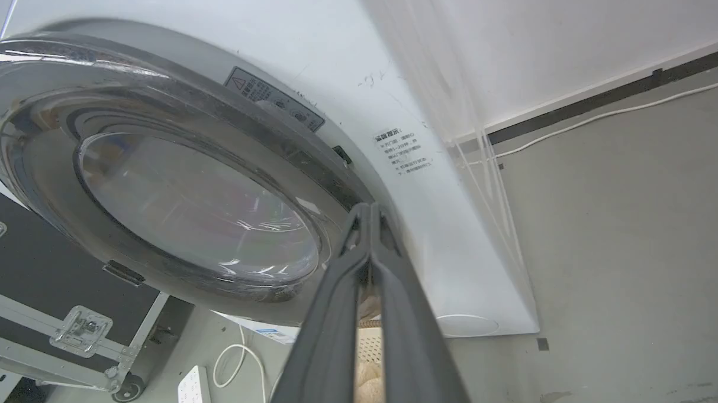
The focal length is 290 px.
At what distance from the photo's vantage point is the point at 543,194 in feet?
2.20

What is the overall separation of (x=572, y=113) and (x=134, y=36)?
89.2 centimetres

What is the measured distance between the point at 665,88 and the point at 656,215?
0.36 meters

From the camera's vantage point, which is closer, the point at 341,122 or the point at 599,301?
the point at 341,122

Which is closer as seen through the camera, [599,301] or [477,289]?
[477,289]

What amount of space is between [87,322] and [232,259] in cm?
81.5

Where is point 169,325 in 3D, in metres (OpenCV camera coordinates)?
(-0.751, 0.494, 1.158)

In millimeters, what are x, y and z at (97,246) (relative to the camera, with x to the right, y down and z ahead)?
(-376, 65, 414)

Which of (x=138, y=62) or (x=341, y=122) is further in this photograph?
(x=341, y=122)

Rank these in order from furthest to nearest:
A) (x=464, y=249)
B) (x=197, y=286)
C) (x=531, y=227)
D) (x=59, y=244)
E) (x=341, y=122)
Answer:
1. (x=59, y=244)
2. (x=531, y=227)
3. (x=197, y=286)
4. (x=464, y=249)
5. (x=341, y=122)

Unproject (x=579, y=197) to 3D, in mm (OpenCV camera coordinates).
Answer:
(478, -9, 616)

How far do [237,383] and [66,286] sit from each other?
2.006 ft

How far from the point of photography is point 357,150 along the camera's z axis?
0.24 metres

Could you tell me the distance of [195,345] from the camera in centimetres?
107.0

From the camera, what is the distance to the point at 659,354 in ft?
1.31

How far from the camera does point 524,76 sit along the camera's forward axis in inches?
26.97

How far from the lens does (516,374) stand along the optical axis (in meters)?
0.49

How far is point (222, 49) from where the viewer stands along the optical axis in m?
0.20

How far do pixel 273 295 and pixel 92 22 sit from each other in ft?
1.30

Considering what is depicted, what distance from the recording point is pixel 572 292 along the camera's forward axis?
1.693ft

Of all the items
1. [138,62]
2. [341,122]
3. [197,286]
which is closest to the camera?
[138,62]

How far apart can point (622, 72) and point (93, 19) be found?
3.044 feet

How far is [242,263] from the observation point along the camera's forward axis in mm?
473
